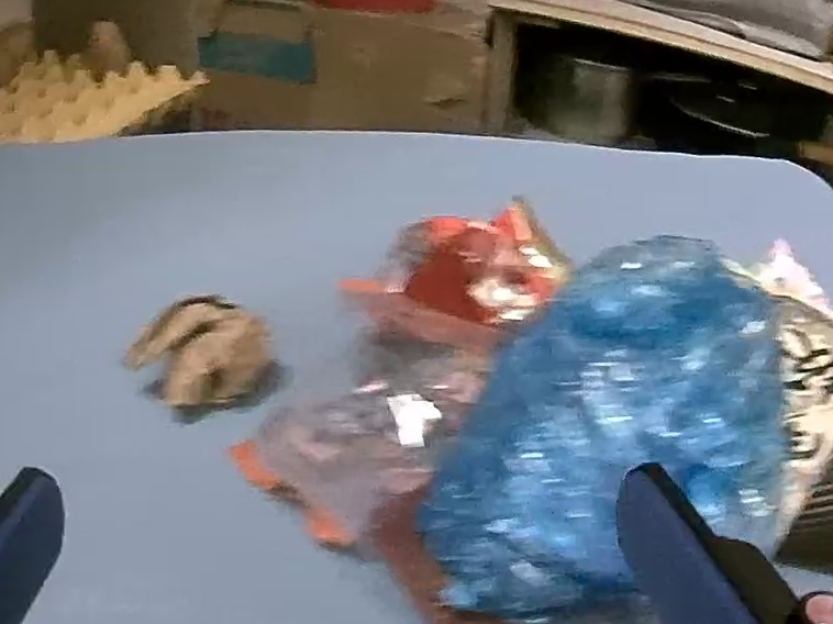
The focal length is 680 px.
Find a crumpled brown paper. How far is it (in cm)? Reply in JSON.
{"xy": [203, 353], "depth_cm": 25.2}
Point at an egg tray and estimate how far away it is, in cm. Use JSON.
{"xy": [71, 100], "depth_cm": 69.3}
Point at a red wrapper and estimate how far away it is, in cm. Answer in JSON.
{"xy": [467, 276], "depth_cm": 26.3}
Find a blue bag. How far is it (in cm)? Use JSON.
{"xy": [610, 430], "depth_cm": 15.9}
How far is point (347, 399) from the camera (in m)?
0.259
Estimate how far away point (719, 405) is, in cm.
15.4
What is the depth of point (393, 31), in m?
0.709
